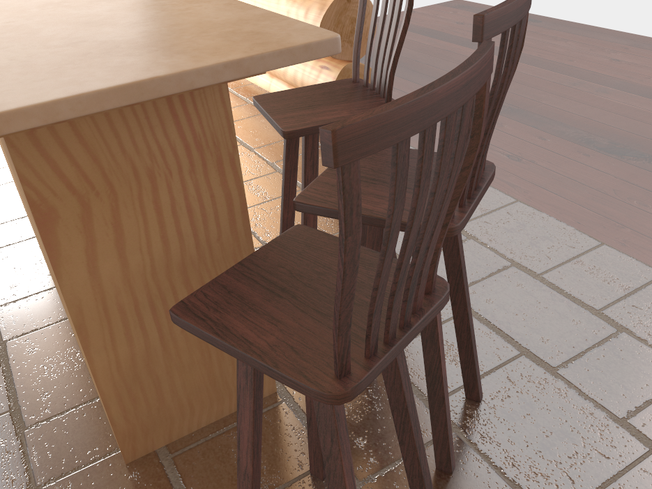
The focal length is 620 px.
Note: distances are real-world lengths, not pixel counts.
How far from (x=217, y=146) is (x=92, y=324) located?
0.59 meters

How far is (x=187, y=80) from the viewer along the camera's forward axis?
1167mm

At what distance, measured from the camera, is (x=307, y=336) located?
1.11 meters

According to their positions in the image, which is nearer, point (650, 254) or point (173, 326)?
point (173, 326)

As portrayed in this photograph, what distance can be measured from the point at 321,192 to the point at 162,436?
994 millimetres

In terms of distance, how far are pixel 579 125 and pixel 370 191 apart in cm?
288

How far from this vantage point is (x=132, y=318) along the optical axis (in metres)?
1.74

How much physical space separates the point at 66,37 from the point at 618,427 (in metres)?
1.92

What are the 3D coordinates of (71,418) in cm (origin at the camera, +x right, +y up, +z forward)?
(-87, -60, 213)

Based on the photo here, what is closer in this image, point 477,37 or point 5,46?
point 477,37

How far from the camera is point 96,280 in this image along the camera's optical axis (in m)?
1.63

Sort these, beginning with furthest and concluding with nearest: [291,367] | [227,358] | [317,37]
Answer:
[227,358] → [317,37] → [291,367]

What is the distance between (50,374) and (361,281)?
1.61 meters

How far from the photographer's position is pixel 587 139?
3.73m

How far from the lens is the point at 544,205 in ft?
10.2

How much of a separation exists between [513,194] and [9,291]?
98.5 inches

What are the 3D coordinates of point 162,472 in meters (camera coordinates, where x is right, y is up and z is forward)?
(-0.51, -0.70, 1.92)

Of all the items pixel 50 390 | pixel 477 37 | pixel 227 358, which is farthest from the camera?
pixel 50 390

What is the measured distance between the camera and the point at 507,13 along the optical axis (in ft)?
3.80

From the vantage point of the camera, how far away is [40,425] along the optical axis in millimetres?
2120

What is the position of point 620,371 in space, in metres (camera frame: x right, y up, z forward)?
(1.02, -0.44, 2.13)

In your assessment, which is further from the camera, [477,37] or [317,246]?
[317,246]

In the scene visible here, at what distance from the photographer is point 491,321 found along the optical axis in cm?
240
